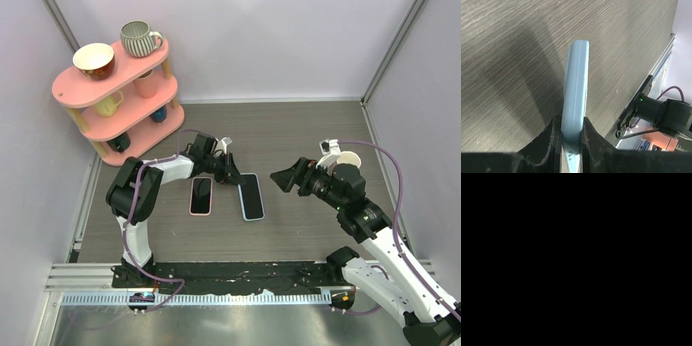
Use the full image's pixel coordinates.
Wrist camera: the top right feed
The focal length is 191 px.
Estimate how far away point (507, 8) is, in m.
0.14
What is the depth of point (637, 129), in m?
0.64
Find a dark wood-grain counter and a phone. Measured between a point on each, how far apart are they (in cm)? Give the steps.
Dark wood-grain counter: pixel (482, 50), depth ~ 13.1 cm
Phone: pixel (576, 94), depth ~ 11.9 cm
Difference in the image plane ~ 7.2 cm
Depth difference = 13.1 - 11.9 = 1.2 cm
Straight-line distance = sqrt(difference in the image plane**2 + depth difference**2) = sqrt(7.2**2 + 1.2**2) = 7.3 cm
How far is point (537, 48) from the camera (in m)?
0.17
